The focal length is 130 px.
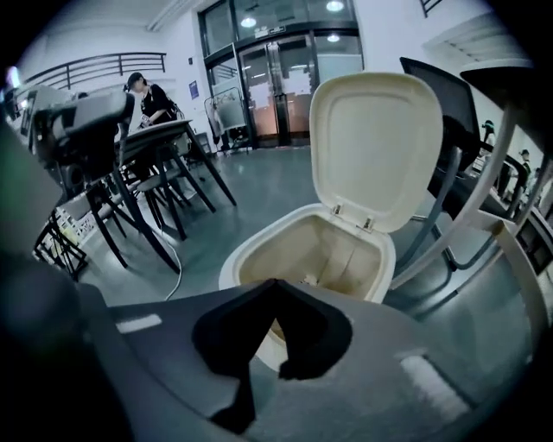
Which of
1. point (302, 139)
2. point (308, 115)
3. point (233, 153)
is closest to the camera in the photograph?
point (308, 115)

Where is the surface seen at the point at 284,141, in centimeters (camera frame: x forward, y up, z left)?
(277.6, 174.7, -18.8)

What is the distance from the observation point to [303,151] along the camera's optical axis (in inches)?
91.74

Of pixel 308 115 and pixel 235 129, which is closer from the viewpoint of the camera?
pixel 308 115

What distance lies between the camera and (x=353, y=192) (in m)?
0.220

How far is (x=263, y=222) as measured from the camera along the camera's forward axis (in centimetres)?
92.7

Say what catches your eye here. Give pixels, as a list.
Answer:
- open trash bin [346,255]

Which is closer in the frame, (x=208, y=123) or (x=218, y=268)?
(x=218, y=268)

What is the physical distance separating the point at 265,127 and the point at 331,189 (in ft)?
10.434

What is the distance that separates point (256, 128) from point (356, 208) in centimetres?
336.6

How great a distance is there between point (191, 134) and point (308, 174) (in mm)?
1208

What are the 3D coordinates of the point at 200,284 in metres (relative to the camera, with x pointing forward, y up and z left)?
(0.597, -0.361, 0.403)

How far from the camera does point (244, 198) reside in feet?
4.058

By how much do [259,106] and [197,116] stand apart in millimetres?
1678

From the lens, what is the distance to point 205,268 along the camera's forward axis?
67.2 centimetres

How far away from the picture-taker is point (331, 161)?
226mm

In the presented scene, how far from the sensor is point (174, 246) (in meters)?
0.837

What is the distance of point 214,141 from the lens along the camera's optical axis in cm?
287.4
